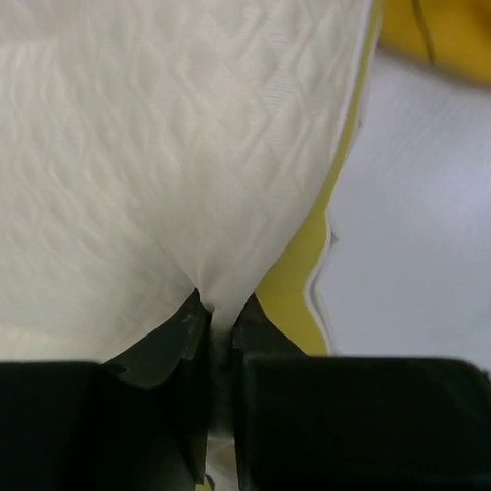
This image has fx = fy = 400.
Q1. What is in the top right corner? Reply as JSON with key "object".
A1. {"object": "yellow-orange item with a dark line"}

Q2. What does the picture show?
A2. A black gripper pinches a white, textured fabric with a yellow layer beside it, over a plain white surface.

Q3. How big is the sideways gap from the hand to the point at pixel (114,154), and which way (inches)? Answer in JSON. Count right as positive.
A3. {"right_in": -2.4}

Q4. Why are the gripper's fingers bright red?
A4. They aren't red; they're black.

